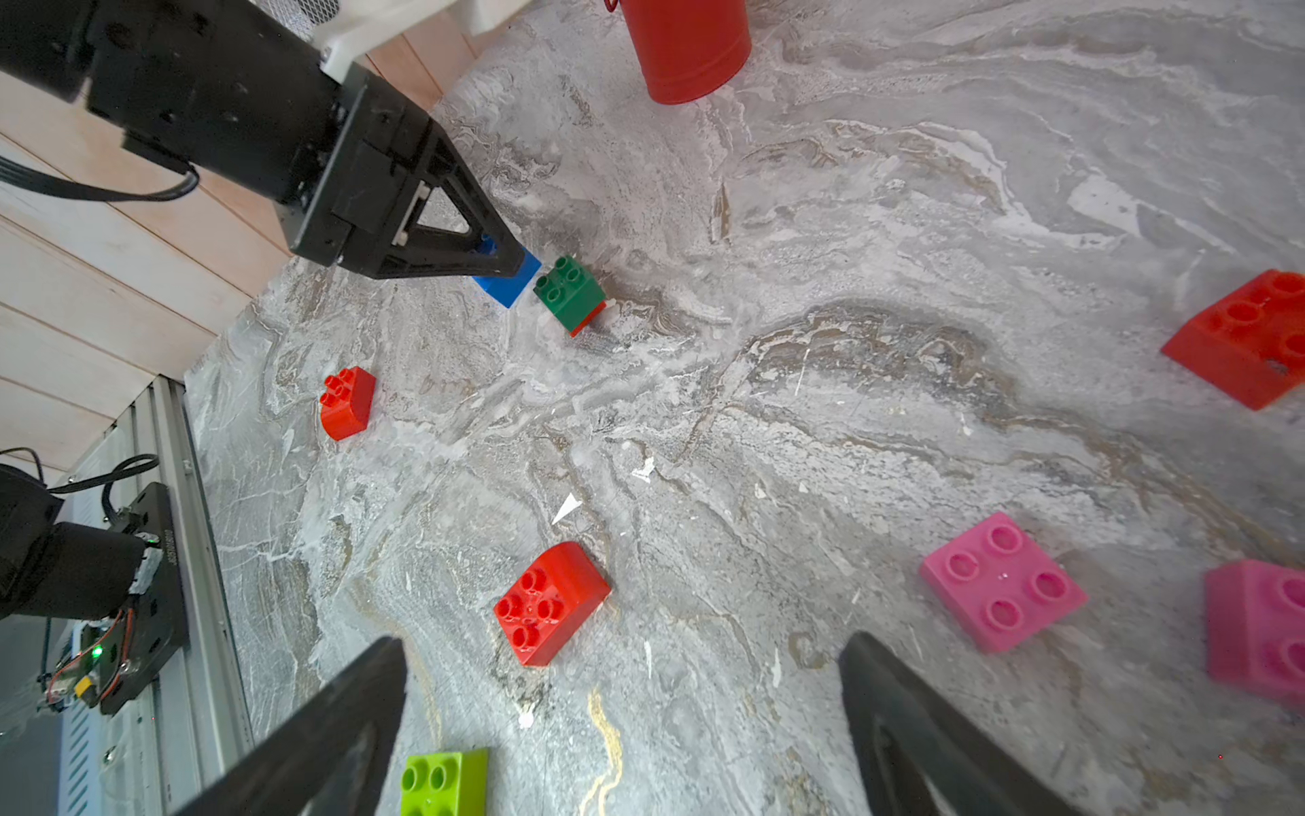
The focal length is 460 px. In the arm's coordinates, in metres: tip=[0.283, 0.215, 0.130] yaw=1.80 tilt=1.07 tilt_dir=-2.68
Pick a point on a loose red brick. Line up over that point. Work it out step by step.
Loose red brick: at (551, 605)
Spot straight below the gripper: (742, 684)
Gap right in the image ≈ -0.080 m
Gap up in the image ≈ 0.030 m
Image right, in the arm's axes = (cos(yaw), sin(yaw)) = (cos(1.80), sin(1.80)) = (-0.227, 0.974)
Image up, in the arm's axes = (-sin(yaw), cos(yaw)) = (-0.974, -0.227)
Move = gap right · image right + gap up · image up = -0.080 · (-0.227, 0.974) + 0.030 · (-0.974, -0.227) = (-0.011, -0.085) m
Target = tip + move = (0.283, 0.215) + (-0.011, -0.085) = (0.272, 0.130) m
Length of the move = √((-0.011)² + (-0.085)²) = 0.086 m
Already lined up (within 0.02 m)? 0.086 ≥ 0.02, so no
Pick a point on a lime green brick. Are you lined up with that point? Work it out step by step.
Lime green brick: at (444, 780)
Spot straight below the gripper: (742, 684)
Gap right in the image ≈ -0.129 m
Gap up in the image ≈ -0.034 m
Image right, in the arm's axes = (cos(yaw), sin(yaw)) = (cos(1.80), sin(1.80)) = (-0.227, 0.974)
Image up, in the arm's axes = (-sin(yaw), cos(yaw)) = (-0.974, -0.227)
Move = gap right · image right + gap up · image up = -0.129 · (-0.227, 0.974) + (-0.034) · (-0.974, -0.227) = (0.062, -0.118) m
Target = tip + move = (0.283, 0.215) + (0.062, -0.118) = (0.345, 0.097) m
Length of the move = √(0.062² + (-0.118)²) = 0.133 m
Lined up (within 0.02 m)? 0.133 ≥ 0.02, so no
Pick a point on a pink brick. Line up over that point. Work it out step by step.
Pink brick: at (1002, 580)
Spot straight below the gripper: (742, 684)
Gap right in the image ≈ 0.096 m
Gap up in the image ≈ 0.027 m
Image right, in the arm's axes = (cos(yaw), sin(yaw)) = (cos(1.80), sin(1.80)) = (-0.227, 0.974)
Image up, in the arm's axes = (-sin(yaw), cos(yaw)) = (-0.974, -0.227)
Move = gap right · image right + gap up · image up = 0.096 · (-0.227, 0.974) + 0.027 · (-0.974, -0.227) = (-0.048, 0.087) m
Target = tip + move = (0.283, 0.215) + (-0.048, 0.087) = (0.235, 0.302) m
Length of the move = √((-0.048)² + 0.087²) = 0.099 m
Already lined up (within 0.02 m)? 0.099 ≥ 0.02, so no
